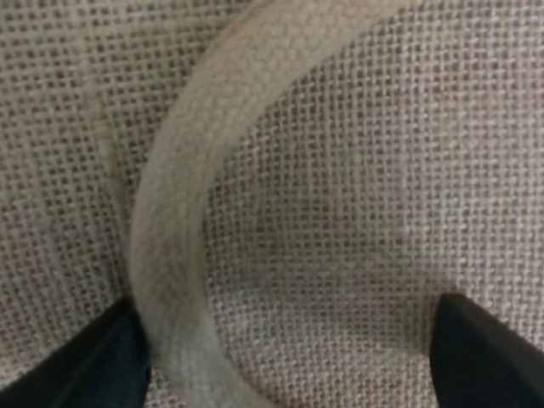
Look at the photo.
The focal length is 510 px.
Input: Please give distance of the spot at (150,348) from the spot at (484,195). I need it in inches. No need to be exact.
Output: Around 3 in, point to point.
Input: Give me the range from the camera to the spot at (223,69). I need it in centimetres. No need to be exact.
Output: Approximately 10 cm.
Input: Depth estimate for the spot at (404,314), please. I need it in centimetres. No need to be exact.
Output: 13 cm from the camera.
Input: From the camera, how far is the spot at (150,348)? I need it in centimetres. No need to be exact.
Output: Estimated at 12 cm.
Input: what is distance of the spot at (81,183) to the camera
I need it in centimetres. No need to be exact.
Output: I'd say 11 cm.
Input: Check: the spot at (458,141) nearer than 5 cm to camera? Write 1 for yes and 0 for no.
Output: 0
